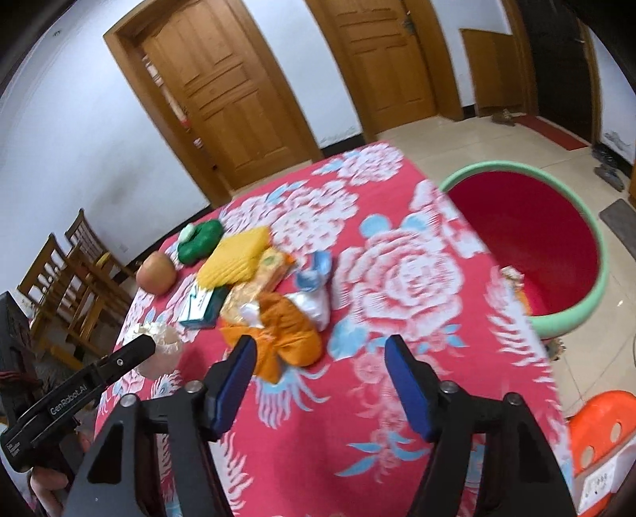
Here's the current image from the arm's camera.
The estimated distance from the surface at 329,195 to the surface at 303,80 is 1.547 meters.
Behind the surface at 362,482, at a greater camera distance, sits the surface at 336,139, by 1.530 meters.
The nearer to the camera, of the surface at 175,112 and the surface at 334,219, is the surface at 334,219.
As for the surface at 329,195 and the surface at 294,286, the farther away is the surface at 329,195.
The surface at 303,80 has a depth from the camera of 1.268 meters.
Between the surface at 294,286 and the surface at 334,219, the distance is 0.099 meters.
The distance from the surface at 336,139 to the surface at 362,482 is 1.924 meters.
